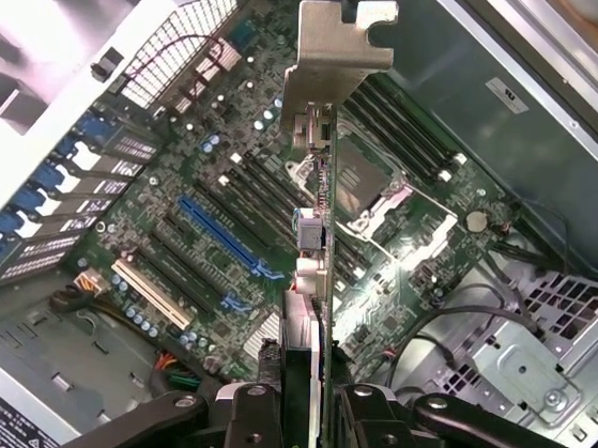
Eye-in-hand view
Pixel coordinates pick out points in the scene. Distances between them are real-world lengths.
How much is the distance from pixel [104, 339] to pixel [266, 36]? No need to be exact.
Answer:
About 30cm
Depth of pixel [104, 339] from the viewer? No need to be exact.
Answer:
About 34cm
What's the range from the camera to pixel [266, 36]? No need to be exact.
Answer:
About 37cm
Checking: how far is pixel [455, 130] from my camera right now? No need to be exact.
Answer:
About 38cm
